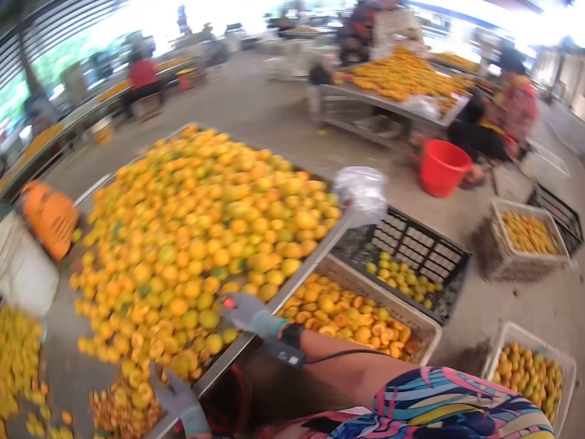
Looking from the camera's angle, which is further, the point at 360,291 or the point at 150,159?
the point at 150,159

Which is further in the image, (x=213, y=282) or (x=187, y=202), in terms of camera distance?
(x=187, y=202)

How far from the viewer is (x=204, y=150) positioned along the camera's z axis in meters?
0.873

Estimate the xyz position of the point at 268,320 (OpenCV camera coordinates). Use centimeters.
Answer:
(-4.7, 18.7, 43.7)

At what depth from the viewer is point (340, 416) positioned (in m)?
0.346

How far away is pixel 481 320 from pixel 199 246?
47.30 inches

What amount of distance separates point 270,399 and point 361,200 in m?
0.630

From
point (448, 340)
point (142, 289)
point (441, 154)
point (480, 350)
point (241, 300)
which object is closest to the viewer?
point (241, 300)

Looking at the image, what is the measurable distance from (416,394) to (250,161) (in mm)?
763

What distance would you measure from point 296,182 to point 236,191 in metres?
0.181

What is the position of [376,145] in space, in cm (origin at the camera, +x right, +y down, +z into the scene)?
(60.5, -54.6, 170.2)

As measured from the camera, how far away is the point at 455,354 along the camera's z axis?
728mm

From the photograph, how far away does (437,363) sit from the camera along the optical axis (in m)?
0.740

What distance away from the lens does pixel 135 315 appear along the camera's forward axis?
533 millimetres

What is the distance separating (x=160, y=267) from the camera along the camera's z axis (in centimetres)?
57.5

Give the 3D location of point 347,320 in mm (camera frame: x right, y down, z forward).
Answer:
(161, 301, 688)

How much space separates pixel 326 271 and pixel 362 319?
0.227 m

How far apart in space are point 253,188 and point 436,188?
1.098 m

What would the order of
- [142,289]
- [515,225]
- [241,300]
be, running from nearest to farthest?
[241,300] < [142,289] < [515,225]

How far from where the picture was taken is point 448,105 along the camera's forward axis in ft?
4.511

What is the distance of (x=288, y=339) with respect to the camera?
401 mm

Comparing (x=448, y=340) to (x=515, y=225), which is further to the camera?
(x=515, y=225)

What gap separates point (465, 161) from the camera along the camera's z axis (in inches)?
46.50
